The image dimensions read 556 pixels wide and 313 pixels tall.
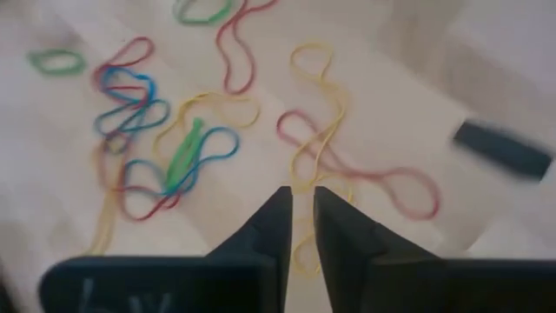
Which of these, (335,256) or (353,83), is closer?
(335,256)

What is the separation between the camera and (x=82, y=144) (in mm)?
309

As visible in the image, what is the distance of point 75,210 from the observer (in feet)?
0.958

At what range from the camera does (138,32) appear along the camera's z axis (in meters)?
0.327

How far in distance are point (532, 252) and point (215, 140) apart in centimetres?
26.5

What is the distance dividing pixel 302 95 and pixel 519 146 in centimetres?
17.0

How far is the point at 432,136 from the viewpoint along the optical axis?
229 mm

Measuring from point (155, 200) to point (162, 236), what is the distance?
0.036 m

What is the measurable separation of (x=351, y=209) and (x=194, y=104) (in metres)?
0.240

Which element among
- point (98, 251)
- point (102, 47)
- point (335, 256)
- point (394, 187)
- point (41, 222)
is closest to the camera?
point (335, 256)

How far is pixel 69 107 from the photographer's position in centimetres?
32.5

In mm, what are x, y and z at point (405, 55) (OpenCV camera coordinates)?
(115, -89, 249)

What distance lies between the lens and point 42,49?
1.171 ft

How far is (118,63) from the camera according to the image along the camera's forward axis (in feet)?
1.058

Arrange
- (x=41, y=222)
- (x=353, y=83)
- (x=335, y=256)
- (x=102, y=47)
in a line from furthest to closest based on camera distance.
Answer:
(x=102, y=47) > (x=41, y=222) > (x=353, y=83) > (x=335, y=256)

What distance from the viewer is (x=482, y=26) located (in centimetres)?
24.0

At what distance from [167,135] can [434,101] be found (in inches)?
9.87

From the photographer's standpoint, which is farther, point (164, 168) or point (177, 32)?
point (177, 32)

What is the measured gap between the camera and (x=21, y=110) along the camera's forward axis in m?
0.341

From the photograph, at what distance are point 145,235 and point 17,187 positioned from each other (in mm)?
180

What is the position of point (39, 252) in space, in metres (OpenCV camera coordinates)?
(-0.247, 0.101, 0.291)

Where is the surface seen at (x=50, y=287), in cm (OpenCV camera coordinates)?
(-2.8, 1.6, 3.4)

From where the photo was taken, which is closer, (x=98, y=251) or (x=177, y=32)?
(x=98, y=251)
